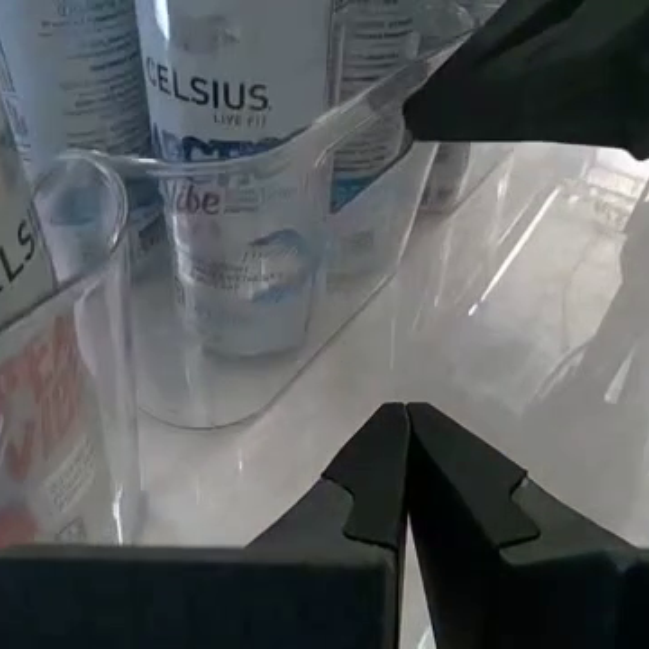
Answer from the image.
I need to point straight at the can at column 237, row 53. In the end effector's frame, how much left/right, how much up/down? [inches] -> 1.5 inches to the left, 2.7 inches up
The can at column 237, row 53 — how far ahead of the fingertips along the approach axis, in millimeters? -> about 54 millimeters
